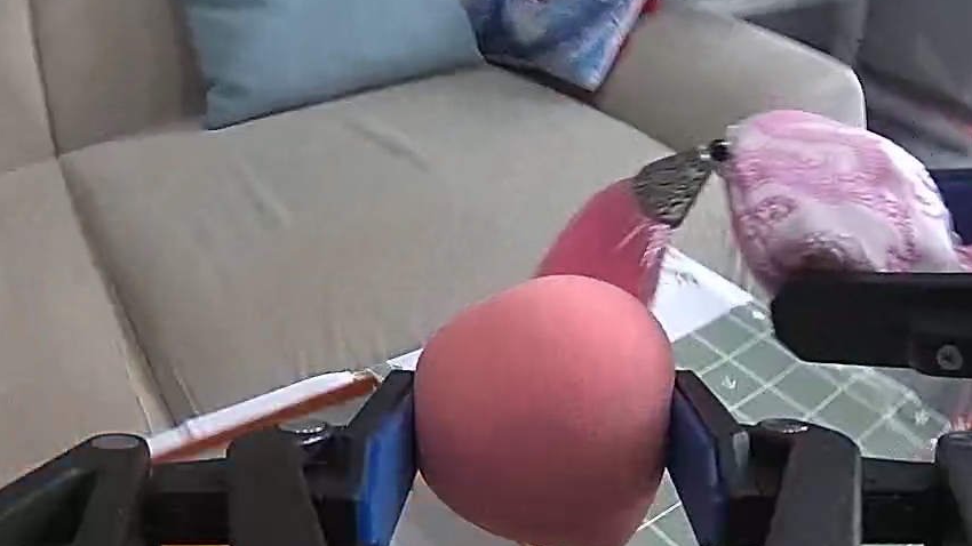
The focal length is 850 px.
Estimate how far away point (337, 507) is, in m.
0.090
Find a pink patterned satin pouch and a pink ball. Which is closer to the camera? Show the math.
Pink patterned satin pouch: pixel (822, 195), depth: about 15.2 cm
Pink ball: pixel (543, 392), depth: about 11.1 cm
Depths: 11.1 < 15.2
Closer to the camera: pink ball
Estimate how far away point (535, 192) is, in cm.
97.9
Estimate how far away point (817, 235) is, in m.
0.148
